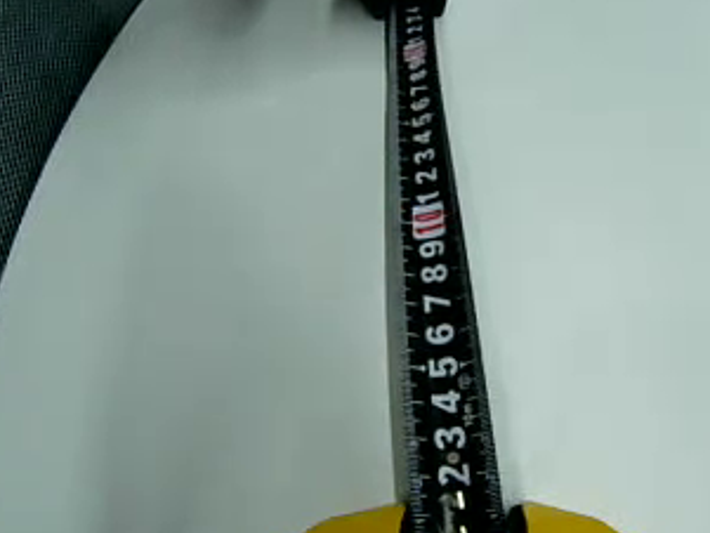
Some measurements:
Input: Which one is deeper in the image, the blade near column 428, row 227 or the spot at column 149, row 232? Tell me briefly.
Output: The spot at column 149, row 232 is more distant.
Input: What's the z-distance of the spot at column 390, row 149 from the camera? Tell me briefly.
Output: About 7.5 inches from the camera.
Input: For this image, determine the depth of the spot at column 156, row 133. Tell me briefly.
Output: Roughly 8.5 inches.
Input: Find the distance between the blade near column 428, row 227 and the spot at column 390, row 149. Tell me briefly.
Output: The distance is about 1.7 inches.
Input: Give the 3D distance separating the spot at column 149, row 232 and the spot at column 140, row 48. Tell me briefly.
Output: Just about 5.7 inches.
